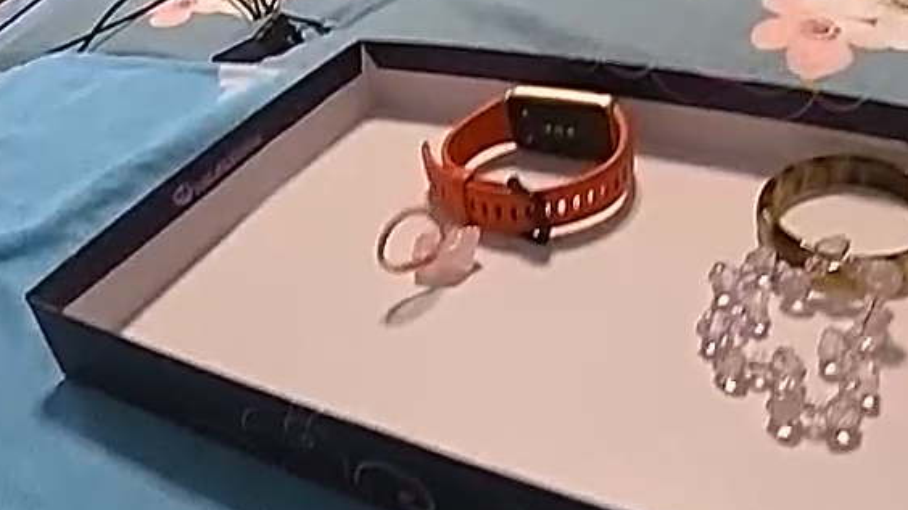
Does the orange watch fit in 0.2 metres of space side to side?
yes
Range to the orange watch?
0.342 metres
